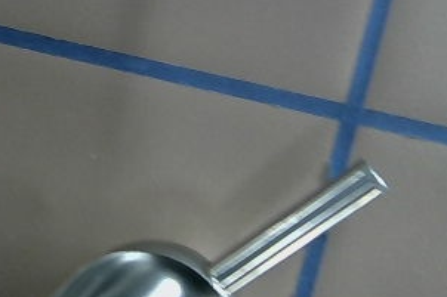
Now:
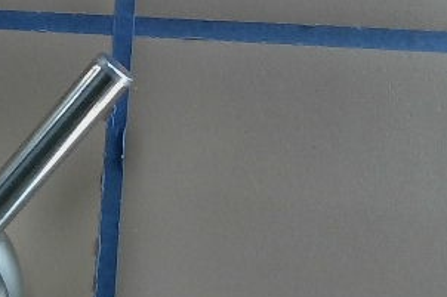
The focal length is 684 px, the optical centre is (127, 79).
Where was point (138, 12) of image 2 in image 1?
[367, 105]
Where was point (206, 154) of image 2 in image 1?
[404, 239]
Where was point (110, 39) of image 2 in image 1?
[337, 123]
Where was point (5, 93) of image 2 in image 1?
[231, 155]
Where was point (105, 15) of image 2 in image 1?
[336, 102]
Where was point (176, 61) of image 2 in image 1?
[393, 154]
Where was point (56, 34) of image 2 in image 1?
[288, 111]
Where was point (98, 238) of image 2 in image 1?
[294, 294]
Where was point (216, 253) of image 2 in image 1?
out of view
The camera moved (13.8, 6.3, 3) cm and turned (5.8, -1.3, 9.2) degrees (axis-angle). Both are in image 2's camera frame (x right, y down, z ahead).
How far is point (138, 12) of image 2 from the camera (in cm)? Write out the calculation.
Match in image 1: (367, 105)
Lens distortion: small
With the camera's turn undone = (367, 105) rotated by (-5.8, 1.3, -9.2) degrees = (393, 134)
Disparity in x = 393 - 138 = 255 px
Pixels from centre = 393 - 127 = 266 px
Depth = (focal length * move right - pixels from centre * move ahead) / disparity = (684 * 13.8 - 266 * 3) / 255 = (9439.2 - 798) / 255 = 8641.2 / 255 = 33.9 cm
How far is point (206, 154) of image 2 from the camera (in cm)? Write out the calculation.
Match in image 1: (404, 239)
Lens distortion: small
With the camera's turn undone = (404, 239) rotated by (-5.8, 1.3, -9.2) degrees = (458, 266)
Disparity in x = 458 - 206 = 252 px
Pixels from centre = 458 - 127 = 331 px
Depth = (focal length * move right - pixels from centre * move ahead) / disparity = (684 * 13.8 - 331 * 3) / 252 = (9439.2 - 993) / 252 = 8446.2 / 252 = 33.5 cm
